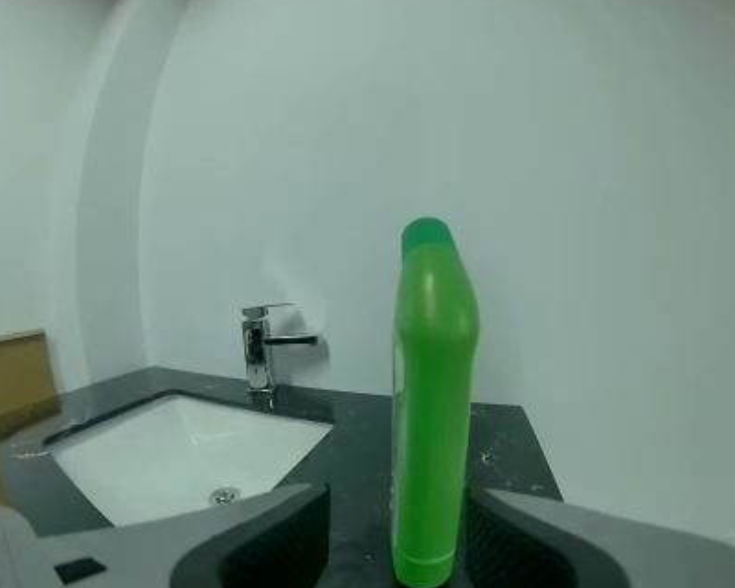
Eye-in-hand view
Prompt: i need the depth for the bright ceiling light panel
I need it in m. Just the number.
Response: bright ceiling light panel not found

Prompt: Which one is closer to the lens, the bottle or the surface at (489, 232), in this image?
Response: bottle

